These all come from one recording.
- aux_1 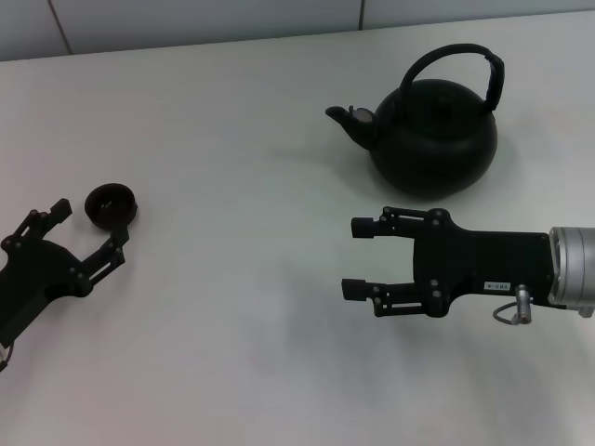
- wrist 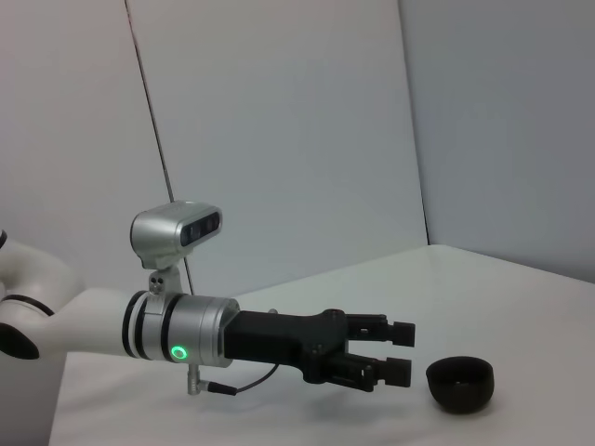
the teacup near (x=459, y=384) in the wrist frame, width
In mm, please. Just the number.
48

